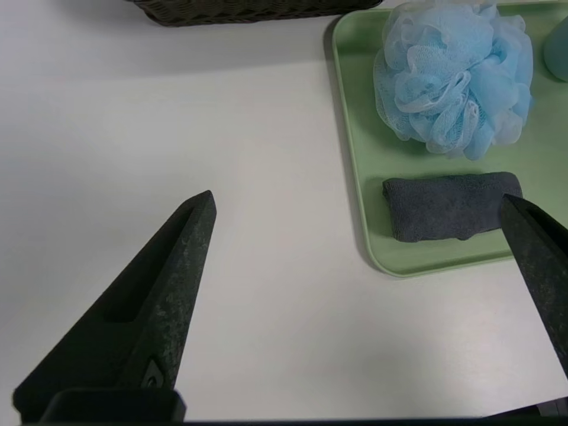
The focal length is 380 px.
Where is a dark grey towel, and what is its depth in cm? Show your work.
Pixel: (445, 207)
Opposite edges: (451, 175), (455, 237)
Span in pixels = sqrt((455 - 451)^2 + (237 - 175)^2) = 62 px
Physical span: about 5.6 cm
Distance from the camera = focal length * physical span / span in pixels = 380 * 5.6 / 62 = 34.3 cm
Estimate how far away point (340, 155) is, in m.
0.372
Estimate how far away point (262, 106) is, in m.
0.368
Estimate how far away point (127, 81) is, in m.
0.353
